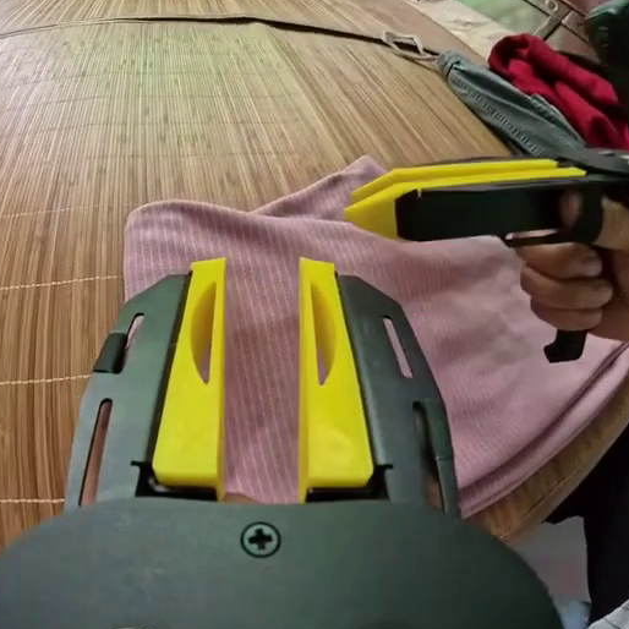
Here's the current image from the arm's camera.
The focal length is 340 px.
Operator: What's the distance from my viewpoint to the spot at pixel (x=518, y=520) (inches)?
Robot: 9.1 inches
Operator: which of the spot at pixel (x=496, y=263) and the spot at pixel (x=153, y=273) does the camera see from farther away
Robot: the spot at pixel (x=496, y=263)
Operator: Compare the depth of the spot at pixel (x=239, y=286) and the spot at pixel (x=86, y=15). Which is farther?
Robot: the spot at pixel (x=86, y=15)
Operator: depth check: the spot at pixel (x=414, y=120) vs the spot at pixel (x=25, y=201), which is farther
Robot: the spot at pixel (x=414, y=120)
